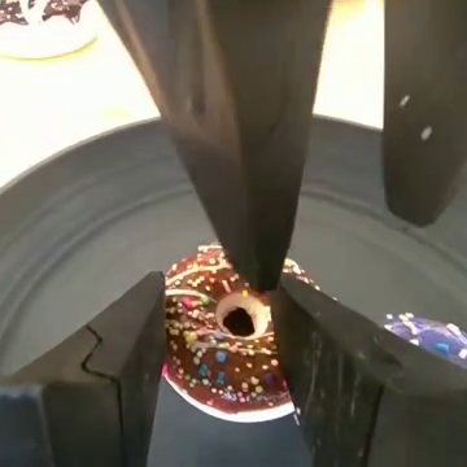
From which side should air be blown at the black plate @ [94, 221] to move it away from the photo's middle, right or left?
Right
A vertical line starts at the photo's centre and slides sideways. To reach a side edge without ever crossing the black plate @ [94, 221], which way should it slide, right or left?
Right
